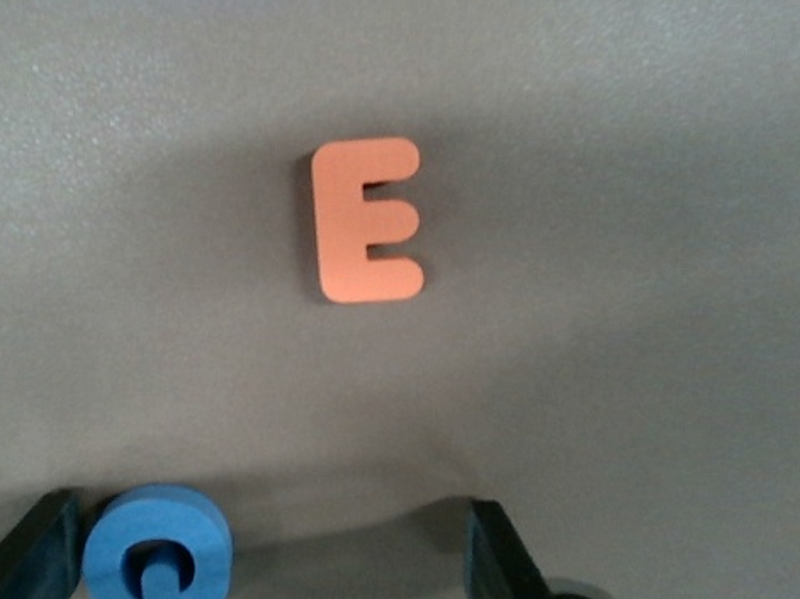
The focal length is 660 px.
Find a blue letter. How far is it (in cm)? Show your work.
Position in the image: (160, 557)
Endpoints: (82, 559), (231, 559)
Apparent span = 231 - 82 = 149 px
Real span ≈ 3.2 cm
Depth = focal length · real span / apparent span = 660 · 3.2 / 149 = 14.2 cm
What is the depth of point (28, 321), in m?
0.138
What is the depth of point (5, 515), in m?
0.145
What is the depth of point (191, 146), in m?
0.133
